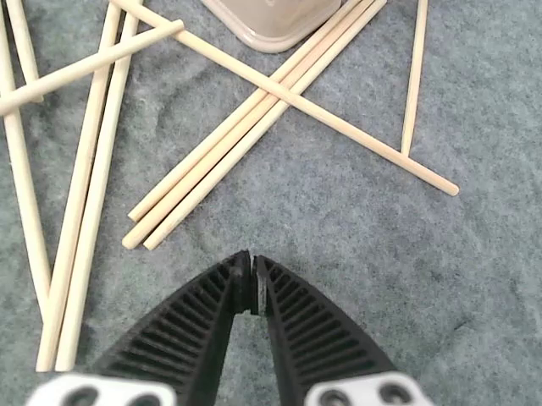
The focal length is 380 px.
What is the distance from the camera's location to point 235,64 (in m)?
0.180

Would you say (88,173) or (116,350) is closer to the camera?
(116,350)

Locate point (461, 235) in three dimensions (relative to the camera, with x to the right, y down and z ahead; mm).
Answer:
(90, 16, 191)

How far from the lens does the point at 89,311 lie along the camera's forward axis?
14.0 centimetres

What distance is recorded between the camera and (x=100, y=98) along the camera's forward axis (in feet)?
0.533

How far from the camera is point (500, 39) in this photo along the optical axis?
247mm

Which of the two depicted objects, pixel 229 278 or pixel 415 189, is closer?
pixel 229 278

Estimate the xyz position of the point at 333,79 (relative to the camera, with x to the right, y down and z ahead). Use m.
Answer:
(0.028, -0.065, 0.202)

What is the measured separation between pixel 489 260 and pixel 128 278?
16.7 centimetres

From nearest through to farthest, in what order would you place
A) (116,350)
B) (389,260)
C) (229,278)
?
(116,350), (229,278), (389,260)

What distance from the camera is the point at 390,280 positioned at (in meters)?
0.175

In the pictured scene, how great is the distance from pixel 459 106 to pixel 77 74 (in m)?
0.195

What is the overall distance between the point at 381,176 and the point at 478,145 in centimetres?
6.6

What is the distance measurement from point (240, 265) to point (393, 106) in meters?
0.133

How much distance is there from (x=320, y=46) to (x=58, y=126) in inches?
5.18

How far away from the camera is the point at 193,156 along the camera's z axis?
0.165 m

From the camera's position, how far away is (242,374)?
0.146 metres

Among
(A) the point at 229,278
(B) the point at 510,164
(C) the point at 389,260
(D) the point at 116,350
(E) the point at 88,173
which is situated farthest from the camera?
(B) the point at 510,164

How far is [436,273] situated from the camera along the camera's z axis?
181mm

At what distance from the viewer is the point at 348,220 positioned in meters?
0.179

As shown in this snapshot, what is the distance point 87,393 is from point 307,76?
0.166 meters

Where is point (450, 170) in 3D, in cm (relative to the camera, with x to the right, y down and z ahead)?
(9.0, -1.7, 20.2)

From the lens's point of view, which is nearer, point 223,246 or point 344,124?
point 223,246
